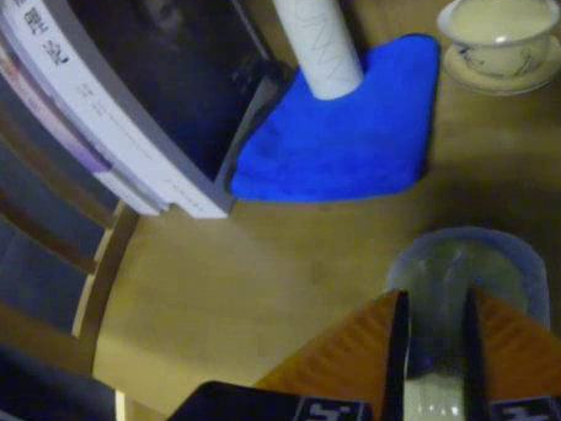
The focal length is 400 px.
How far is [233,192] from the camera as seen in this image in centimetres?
28.1

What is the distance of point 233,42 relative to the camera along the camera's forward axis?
295mm

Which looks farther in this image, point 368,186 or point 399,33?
point 399,33

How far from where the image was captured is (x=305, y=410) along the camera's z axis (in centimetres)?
8.1

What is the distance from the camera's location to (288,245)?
0.804 ft

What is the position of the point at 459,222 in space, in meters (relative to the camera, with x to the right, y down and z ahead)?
(0.094, 0.009, 0.196)

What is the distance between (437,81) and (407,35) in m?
0.06

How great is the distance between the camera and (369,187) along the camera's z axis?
0.23 meters

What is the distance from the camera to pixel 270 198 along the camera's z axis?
26.8cm

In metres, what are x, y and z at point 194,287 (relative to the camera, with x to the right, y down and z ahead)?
(-0.063, 0.061, 0.265)

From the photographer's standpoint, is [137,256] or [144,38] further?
[137,256]

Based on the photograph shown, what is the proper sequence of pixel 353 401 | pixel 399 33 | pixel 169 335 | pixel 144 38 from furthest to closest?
1. pixel 399 33
2. pixel 169 335
3. pixel 144 38
4. pixel 353 401

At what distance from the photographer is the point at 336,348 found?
0.384 feet

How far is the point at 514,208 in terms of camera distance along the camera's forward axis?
0.18 metres

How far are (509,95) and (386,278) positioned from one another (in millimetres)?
168

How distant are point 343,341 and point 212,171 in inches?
7.24

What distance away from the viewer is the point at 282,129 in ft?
0.91

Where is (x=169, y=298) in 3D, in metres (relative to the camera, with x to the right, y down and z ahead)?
(-0.085, 0.073, 0.271)

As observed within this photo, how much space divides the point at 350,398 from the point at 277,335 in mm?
128

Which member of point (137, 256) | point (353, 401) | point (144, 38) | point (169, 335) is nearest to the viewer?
point (353, 401)

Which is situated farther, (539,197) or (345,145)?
(345,145)

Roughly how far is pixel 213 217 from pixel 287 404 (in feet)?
0.72

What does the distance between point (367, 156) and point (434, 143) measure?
0.05 meters
